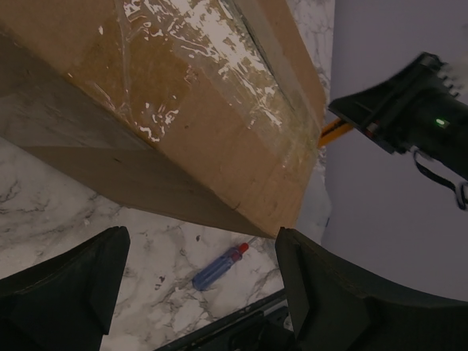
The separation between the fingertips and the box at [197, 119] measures 5.4 centimeters.
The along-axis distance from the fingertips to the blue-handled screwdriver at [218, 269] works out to 13.4 centimeters.
